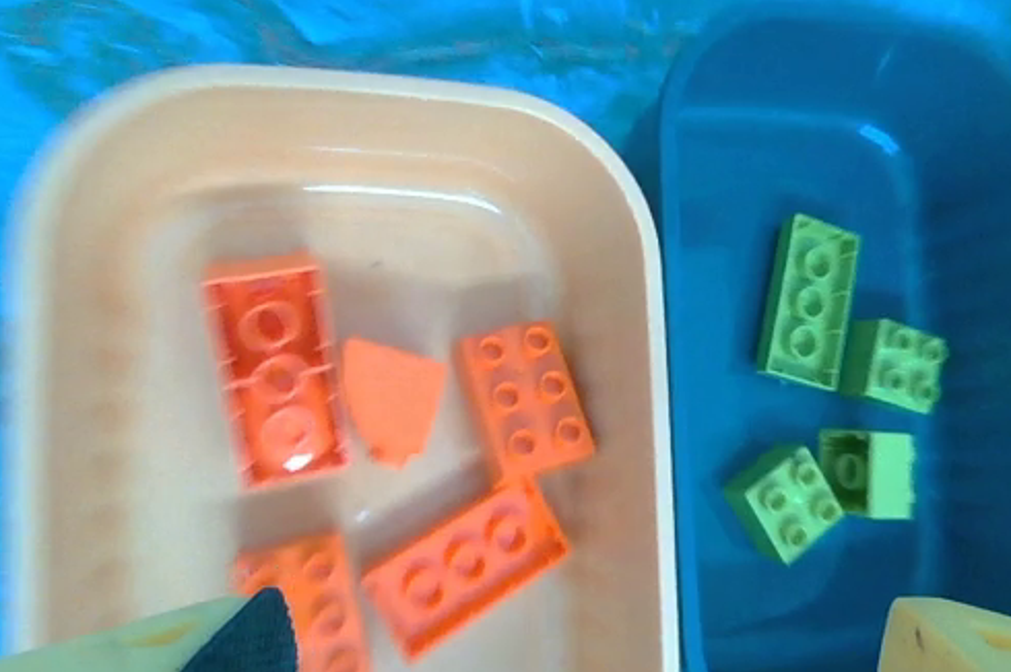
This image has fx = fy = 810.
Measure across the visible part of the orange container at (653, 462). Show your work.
Physical span: about 16.5 cm
Edge pixels: (7, 449), (671, 449)
Span in the image = 671 - 7 = 664 px
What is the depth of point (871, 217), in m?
0.340
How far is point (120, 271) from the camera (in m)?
0.241
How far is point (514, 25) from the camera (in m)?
0.297
